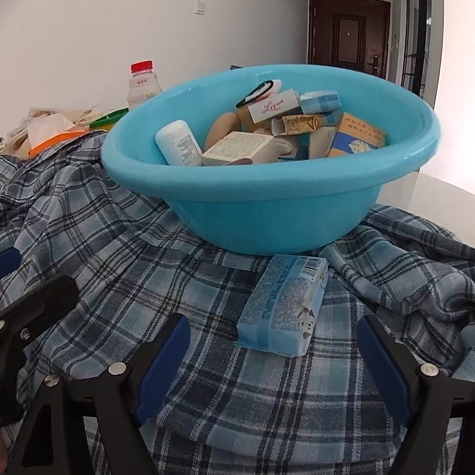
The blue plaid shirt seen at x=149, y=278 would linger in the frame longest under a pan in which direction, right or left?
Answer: left
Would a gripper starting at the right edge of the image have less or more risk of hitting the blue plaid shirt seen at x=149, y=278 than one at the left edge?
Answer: less
